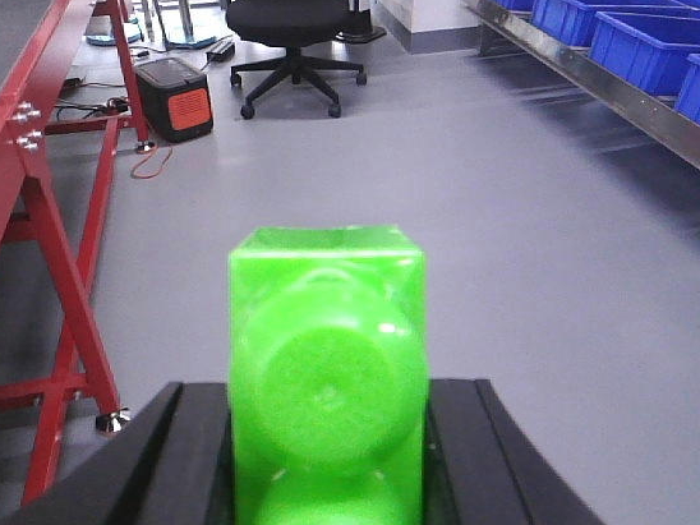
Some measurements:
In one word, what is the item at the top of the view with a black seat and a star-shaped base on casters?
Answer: Chair
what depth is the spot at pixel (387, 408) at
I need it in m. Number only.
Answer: 0.09
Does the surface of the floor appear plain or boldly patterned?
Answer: The floor appears plain, without any bold pattern.
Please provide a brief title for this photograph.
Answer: Bright Green Object Above a Workshop Floor
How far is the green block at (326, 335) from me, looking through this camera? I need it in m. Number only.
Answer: 0.09
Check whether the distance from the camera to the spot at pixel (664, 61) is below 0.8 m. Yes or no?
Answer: no
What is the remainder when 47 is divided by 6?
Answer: The remainder is 5.
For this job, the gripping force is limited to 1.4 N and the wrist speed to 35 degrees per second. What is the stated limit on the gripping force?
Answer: The gripping force is limited to 1.4 N.
